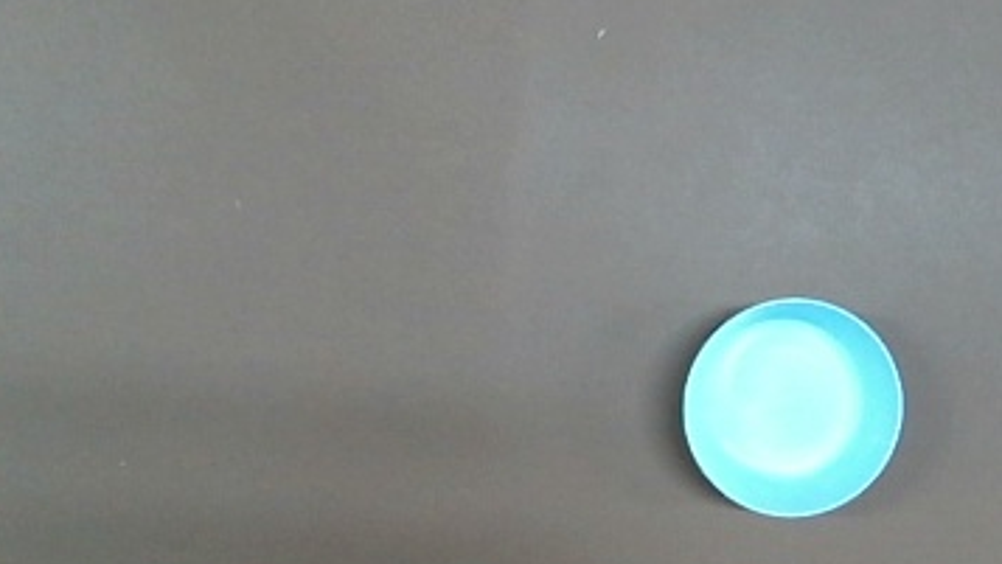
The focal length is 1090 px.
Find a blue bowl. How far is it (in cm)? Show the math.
Position in the image: (792, 388)
Endpoints: (683, 408), (902, 408)
Span in pixels = 902 - 683 = 219 px
Physical span ≈ 12.2 cm
Depth = focal length · physical span / span in pixels = 1090 · 12.2 / 219 = 60.7 cm
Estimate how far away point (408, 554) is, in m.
0.642
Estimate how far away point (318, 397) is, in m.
0.632
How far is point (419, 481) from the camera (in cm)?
63.7
